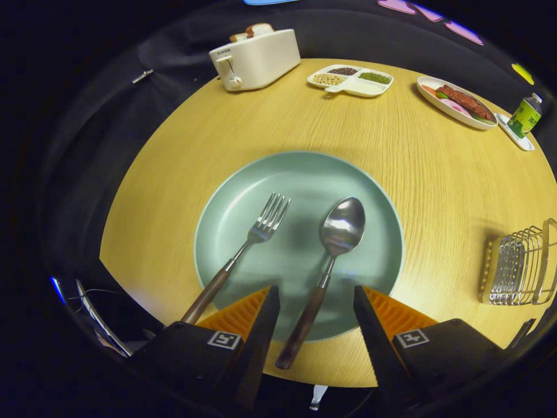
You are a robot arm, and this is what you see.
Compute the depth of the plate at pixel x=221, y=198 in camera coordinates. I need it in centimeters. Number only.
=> 20.4
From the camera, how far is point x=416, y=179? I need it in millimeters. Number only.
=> 176
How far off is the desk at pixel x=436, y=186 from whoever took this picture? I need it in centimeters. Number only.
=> 16.5
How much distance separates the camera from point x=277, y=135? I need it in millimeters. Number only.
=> 258
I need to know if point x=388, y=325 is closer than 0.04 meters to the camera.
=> no
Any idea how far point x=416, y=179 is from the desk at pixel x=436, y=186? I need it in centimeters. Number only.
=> 2.8
